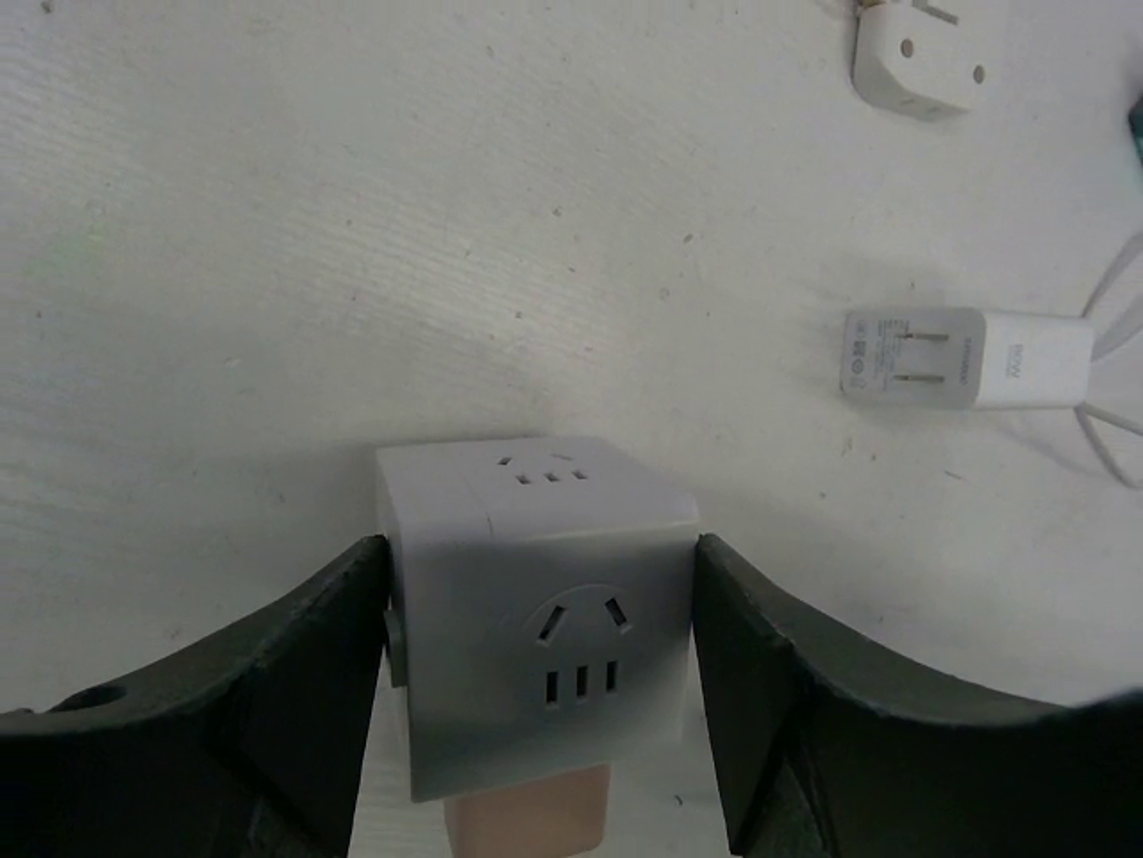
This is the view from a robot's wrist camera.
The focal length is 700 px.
<question>For the shortest reach from an image edge to the plug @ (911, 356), should the arm enter from the left or right edge?</question>
<answer>Right</answer>
<question>Once the picture is given a quarter turn to the left, is the plug positioned lower or higher than the white adapter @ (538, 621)?</question>
<answer>Higher</answer>
<question>Suppose the white adapter and the plug were shifted, keeping their distances from the camera, so it looked straight through both. Which would be at the back, the white adapter or the plug?</question>
<answer>The plug</answer>
<question>If the photo were flipped upside down, which of the plug or the white adapter would end up nearer the bottom edge?</question>
<answer>The plug</answer>
